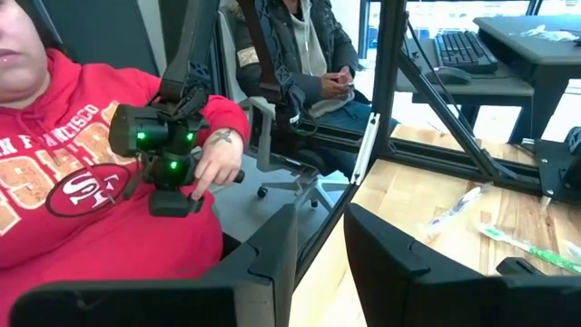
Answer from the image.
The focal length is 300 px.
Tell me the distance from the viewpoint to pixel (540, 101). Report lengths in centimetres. 78 cm.
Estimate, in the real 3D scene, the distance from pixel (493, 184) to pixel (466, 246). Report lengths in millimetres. 180 mm.
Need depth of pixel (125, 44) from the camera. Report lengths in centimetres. 177 cm.
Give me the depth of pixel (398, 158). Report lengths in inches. 25 in.
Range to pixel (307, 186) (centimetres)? 135 cm.
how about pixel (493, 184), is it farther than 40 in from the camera No.
